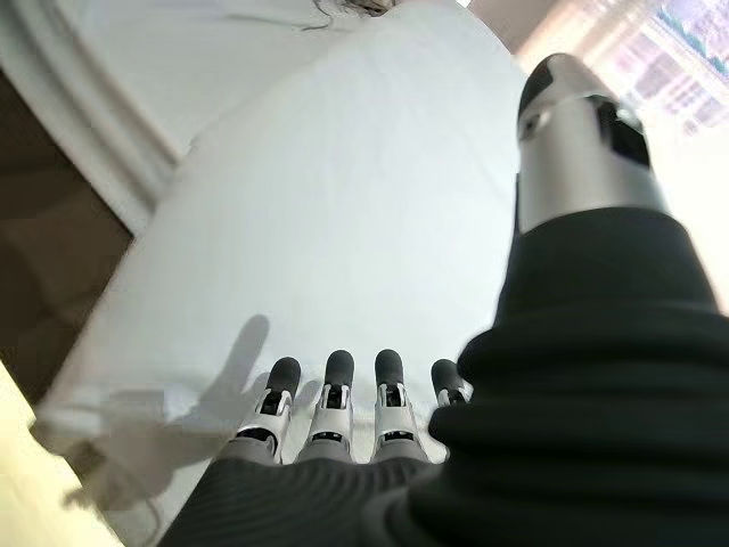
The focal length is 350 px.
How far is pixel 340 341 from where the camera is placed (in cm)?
28.8

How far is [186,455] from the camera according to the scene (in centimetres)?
28.3

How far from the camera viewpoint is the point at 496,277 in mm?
379

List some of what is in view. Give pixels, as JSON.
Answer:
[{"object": "duvet", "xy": [342, 228]}]

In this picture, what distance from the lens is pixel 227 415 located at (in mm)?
268

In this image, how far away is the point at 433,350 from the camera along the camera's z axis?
30.6cm

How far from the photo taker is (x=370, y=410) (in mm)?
282
